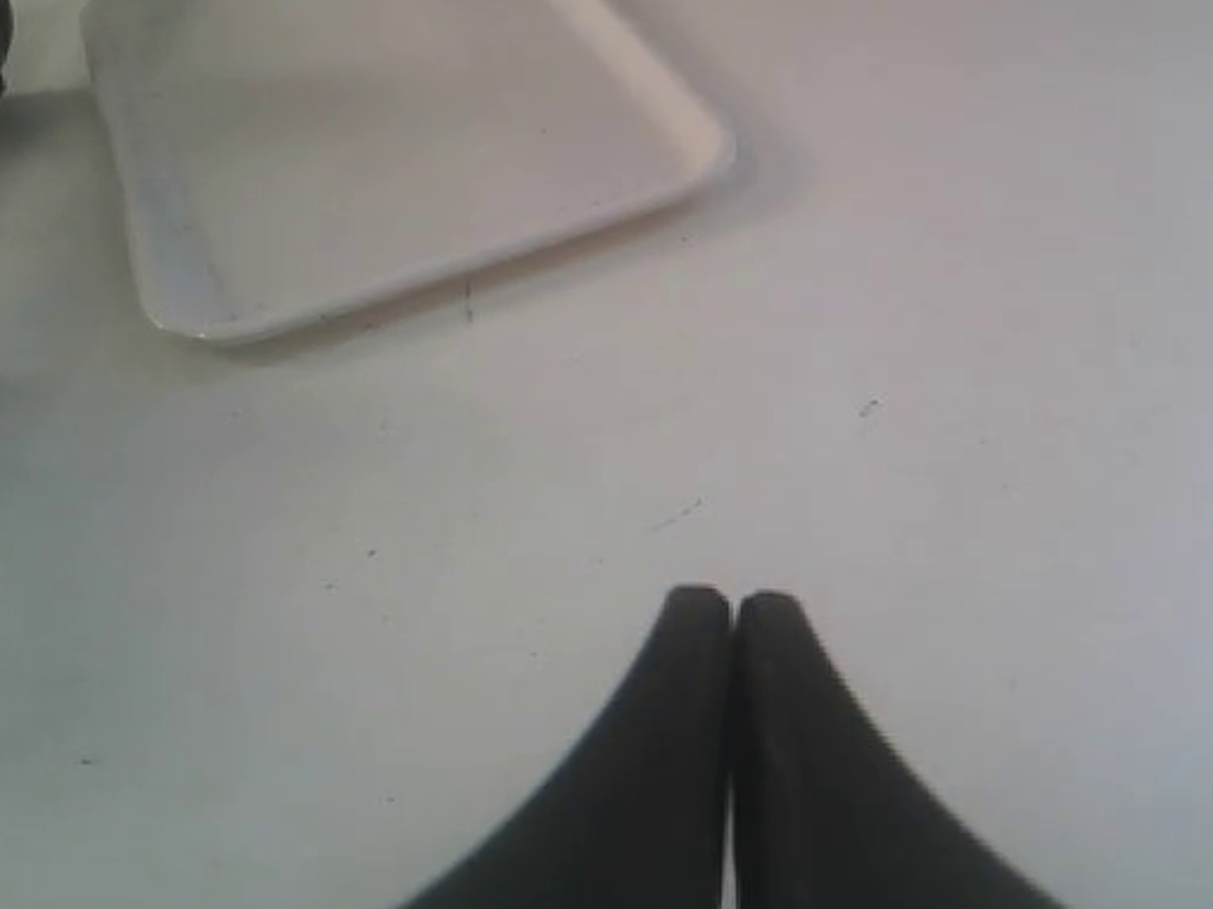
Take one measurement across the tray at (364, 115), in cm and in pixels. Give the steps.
Real size: about 19.0 cm
Opposite edges: (121, 177), (653, 52)
Size in pixels = sqrt((653 - 121)^2 + (177 - 52)^2) = 546 px
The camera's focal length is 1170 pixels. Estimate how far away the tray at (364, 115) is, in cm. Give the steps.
Depth = focal length * real size / size in pixels = 1170 * 19.0 / 546 = 40.7 cm
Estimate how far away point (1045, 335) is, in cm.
32.7
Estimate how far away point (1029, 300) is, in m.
0.34
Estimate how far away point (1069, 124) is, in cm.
40.2
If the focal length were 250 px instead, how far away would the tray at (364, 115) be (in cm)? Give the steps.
Depth = focal length * real size / size in pixels = 250 * 19.0 / 546 = 8.7 cm
